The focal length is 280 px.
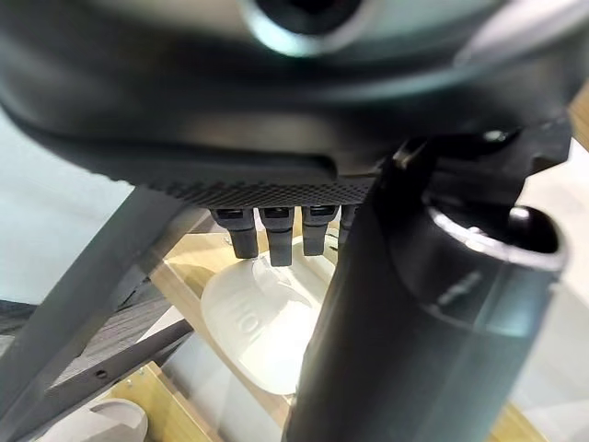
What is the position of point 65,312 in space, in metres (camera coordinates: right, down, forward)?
(-0.150, 0.050, 0.173)

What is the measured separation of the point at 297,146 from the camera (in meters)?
0.056

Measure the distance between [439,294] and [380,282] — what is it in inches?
0.47

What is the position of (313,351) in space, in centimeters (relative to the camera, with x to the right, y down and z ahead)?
(0.2, 3.5, 8.3)

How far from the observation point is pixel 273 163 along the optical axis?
0.060 meters

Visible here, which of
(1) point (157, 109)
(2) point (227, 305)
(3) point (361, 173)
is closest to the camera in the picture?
(1) point (157, 109)

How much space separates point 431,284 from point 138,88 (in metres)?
0.062

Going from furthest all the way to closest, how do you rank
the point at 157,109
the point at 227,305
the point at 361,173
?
1. the point at 227,305
2. the point at 361,173
3. the point at 157,109

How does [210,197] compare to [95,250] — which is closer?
[210,197]

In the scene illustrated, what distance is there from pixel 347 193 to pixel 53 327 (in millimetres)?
211

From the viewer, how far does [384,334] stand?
0.204 feet

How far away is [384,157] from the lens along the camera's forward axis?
61 mm

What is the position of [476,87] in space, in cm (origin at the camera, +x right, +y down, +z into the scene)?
(2.7, -2.3, 4.5)

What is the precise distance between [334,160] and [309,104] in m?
0.017

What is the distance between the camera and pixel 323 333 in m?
0.078

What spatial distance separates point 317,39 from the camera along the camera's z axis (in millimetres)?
40

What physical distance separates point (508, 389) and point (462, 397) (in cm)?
1.2

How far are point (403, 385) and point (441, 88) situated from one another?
0.059 meters

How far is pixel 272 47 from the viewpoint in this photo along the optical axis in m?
0.040

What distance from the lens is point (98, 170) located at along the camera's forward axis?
0.061m

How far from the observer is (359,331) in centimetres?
6.7

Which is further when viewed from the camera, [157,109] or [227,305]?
[227,305]
